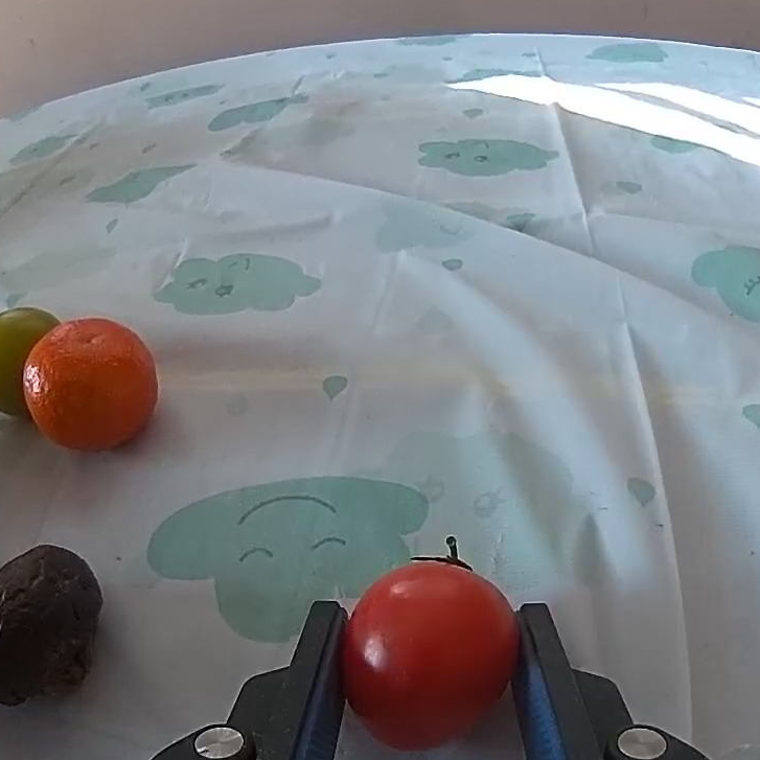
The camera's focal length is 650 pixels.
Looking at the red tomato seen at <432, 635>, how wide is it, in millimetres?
32 mm

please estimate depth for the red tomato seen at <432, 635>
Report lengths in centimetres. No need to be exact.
10 cm

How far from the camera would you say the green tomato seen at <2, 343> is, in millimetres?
169 mm

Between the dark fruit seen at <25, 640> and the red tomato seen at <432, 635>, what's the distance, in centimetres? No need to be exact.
8 cm

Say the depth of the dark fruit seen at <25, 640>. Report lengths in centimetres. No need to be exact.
11 cm

